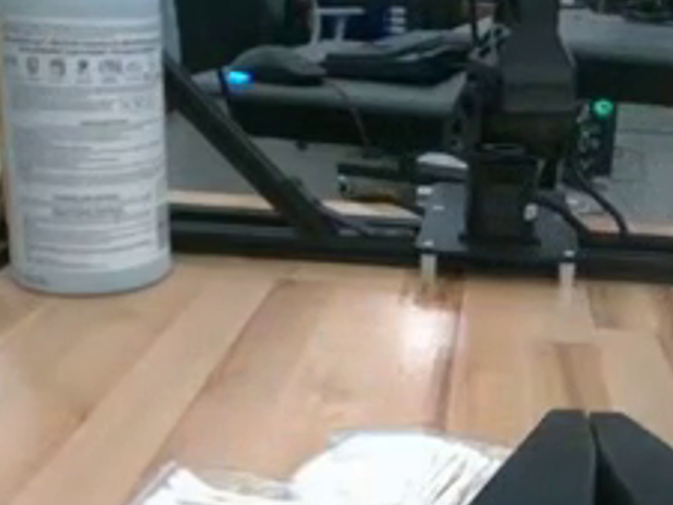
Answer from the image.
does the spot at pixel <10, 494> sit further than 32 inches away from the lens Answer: No.
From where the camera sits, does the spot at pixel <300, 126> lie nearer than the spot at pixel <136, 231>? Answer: No.
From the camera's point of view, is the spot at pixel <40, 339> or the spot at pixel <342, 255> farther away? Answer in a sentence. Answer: I'd go with the spot at pixel <342, 255>.
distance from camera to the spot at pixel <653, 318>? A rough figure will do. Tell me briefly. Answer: Approximately 25 inches.
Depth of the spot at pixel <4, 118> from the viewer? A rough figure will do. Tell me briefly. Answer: About 26 inches from the camera.
